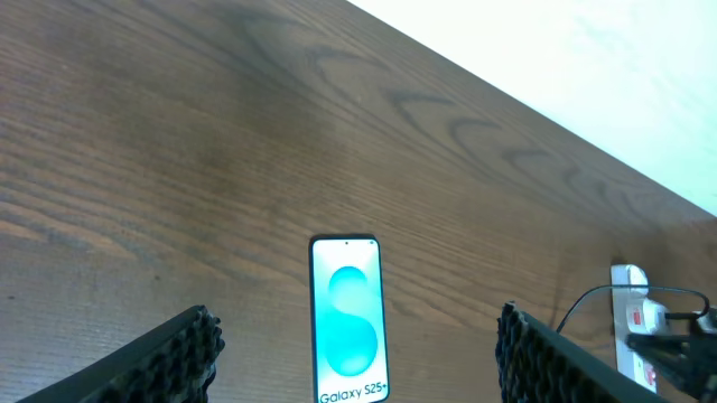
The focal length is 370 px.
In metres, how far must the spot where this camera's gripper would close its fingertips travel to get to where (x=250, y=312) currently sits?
0.248

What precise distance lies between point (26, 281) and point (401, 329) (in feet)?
1.031

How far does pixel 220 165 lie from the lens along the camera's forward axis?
32.9cm

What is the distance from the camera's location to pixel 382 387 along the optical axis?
346mm

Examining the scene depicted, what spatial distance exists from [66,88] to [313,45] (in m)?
0.233

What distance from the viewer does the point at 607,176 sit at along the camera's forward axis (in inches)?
25.55

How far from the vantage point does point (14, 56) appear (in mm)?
275

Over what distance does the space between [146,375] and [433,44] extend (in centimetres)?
50.9

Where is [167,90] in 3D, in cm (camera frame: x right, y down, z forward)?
(-17.3, -10.0, 32.2)

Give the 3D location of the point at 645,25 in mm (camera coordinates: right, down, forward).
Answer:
(327, -204, 415)

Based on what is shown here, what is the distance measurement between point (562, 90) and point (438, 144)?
231mm

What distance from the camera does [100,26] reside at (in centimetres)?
30.7

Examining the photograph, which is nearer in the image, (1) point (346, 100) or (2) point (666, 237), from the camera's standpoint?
(1) point (346, 100)

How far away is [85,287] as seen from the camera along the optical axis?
0.265 m

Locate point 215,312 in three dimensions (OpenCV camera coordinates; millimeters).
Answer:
(-122, 93, 302)

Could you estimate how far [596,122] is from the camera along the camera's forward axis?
593 mm

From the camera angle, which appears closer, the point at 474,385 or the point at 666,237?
the point at 474,385

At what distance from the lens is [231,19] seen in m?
0.365

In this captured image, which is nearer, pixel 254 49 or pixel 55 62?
pixel 55 62

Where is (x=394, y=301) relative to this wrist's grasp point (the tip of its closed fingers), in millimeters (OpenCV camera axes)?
(36, 72, 289)

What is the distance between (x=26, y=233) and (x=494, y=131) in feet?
1.711

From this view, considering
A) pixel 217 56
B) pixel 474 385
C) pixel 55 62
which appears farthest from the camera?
pixel 474 385

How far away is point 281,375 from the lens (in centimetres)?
31.5

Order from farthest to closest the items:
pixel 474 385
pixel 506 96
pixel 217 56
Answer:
pixel 506 96 > pixel 474 385 > pixel 217 56

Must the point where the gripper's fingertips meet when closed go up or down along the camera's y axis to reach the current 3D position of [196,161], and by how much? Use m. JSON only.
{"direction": "up", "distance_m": 0.069}

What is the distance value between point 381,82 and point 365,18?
3.40 inches

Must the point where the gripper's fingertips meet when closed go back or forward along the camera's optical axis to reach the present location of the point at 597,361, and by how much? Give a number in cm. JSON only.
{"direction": "back", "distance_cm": 2.6}
